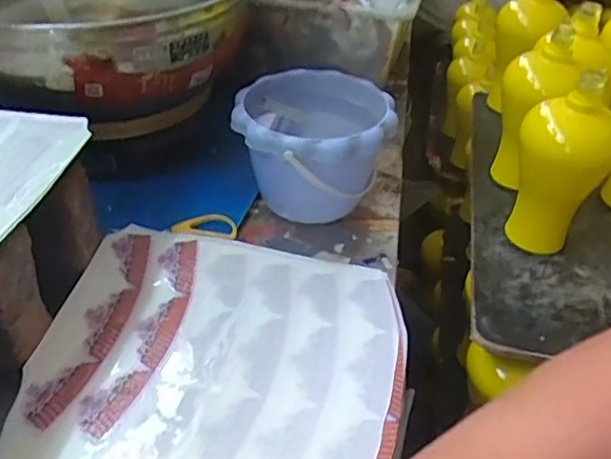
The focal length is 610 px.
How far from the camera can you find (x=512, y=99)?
751mm

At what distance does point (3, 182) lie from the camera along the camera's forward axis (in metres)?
0.436

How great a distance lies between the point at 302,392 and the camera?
0.466 metres

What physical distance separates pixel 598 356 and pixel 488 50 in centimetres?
118.6

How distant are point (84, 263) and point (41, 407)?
0.404 ft

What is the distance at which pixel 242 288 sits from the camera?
54.5 centimetres

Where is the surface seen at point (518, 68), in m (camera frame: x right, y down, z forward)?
(0.260, -0.196, 0.745)

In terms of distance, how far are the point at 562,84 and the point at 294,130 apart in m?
0.337

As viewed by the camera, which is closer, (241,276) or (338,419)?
(338,419)

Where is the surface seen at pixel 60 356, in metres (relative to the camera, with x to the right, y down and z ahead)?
(-0.191, 0.099, 0.476)

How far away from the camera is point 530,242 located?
2.494 feet

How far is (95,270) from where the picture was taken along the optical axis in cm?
53.5

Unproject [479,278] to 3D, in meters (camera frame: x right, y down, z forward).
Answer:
(0.194, 0.054, 0.679)

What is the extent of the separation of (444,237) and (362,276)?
2.201ft

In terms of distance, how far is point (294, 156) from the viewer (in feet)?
1.754

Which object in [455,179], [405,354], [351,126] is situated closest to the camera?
[405,354]

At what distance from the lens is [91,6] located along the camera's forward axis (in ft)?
2.338

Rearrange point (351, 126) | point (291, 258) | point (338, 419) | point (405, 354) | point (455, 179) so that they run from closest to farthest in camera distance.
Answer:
point (338, 419) → point (405, 354) → point (291, 258) → point (351, 126) → point (455, 179)

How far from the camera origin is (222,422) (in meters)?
0.439

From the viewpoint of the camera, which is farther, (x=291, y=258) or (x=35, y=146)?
(x=291, y=258)

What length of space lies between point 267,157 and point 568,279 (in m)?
0.375

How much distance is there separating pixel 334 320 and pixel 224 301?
0.320ft

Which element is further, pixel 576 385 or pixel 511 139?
pixel 511 139
